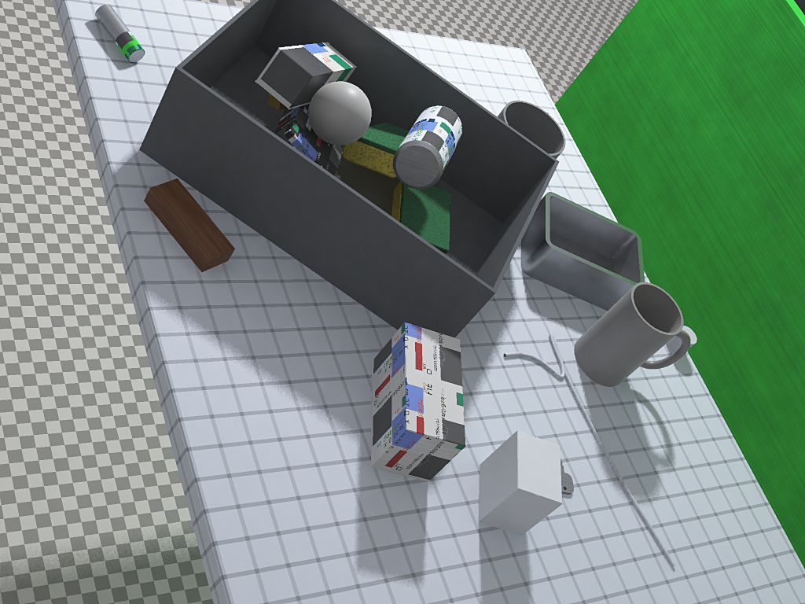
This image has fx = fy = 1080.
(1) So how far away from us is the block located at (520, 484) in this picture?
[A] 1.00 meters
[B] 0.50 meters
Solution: A
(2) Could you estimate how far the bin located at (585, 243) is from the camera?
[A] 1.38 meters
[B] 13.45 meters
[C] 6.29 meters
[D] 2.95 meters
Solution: A
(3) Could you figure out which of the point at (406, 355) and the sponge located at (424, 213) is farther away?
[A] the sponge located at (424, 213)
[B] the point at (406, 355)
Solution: A
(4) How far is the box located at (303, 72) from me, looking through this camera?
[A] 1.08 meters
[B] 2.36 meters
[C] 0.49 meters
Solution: A
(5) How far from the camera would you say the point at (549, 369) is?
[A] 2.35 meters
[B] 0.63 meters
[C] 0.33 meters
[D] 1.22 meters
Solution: D
